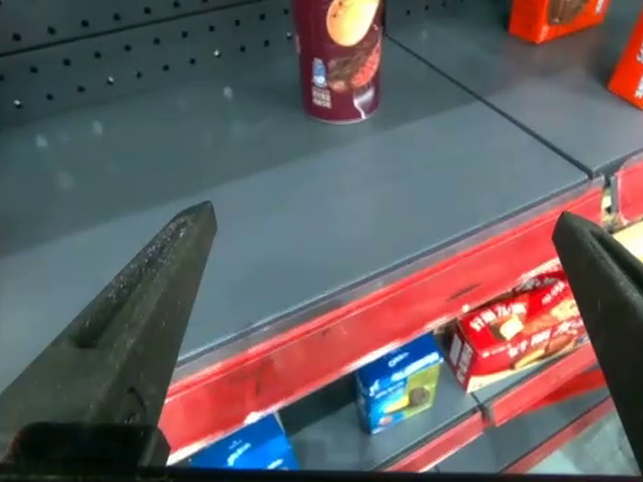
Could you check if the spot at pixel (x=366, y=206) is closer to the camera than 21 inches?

Yes

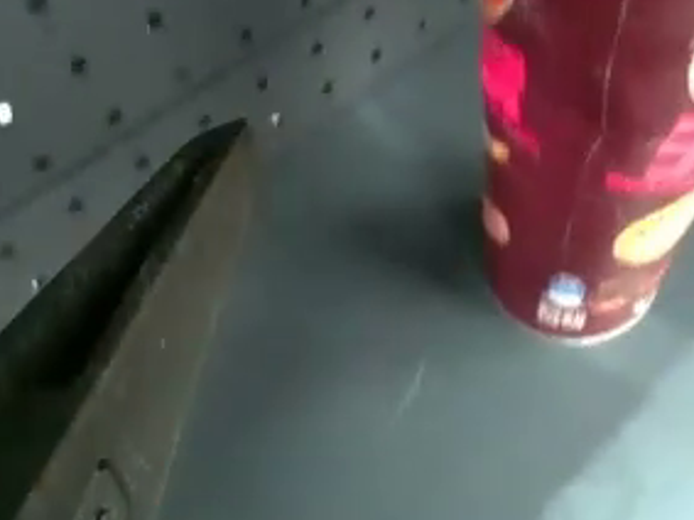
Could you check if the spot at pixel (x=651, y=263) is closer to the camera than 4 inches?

No

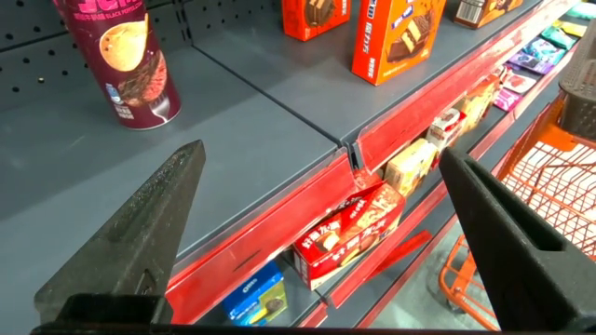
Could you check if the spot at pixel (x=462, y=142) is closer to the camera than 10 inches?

No

